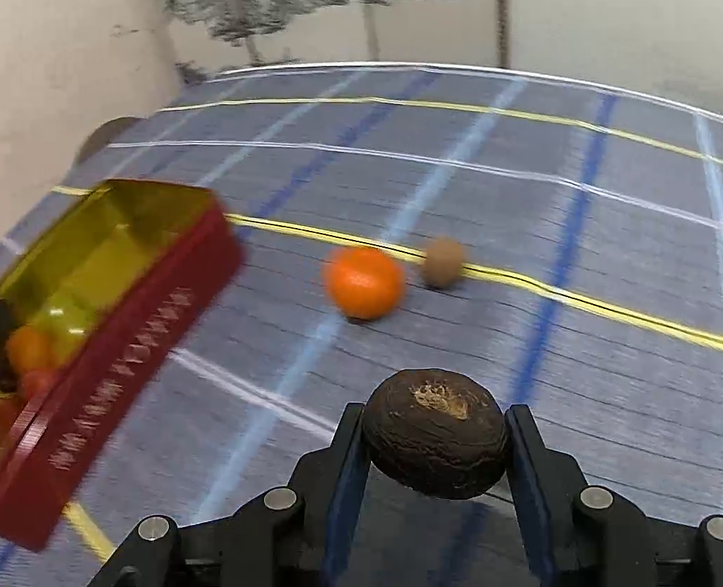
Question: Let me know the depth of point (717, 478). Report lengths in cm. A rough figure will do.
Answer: 12 cm

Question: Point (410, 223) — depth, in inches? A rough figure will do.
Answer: 10 in

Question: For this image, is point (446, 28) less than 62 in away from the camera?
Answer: Yes

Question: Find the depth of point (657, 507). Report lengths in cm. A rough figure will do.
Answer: 12 cm

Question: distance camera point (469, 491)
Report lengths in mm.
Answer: 94 mm

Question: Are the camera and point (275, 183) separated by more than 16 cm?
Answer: Yes

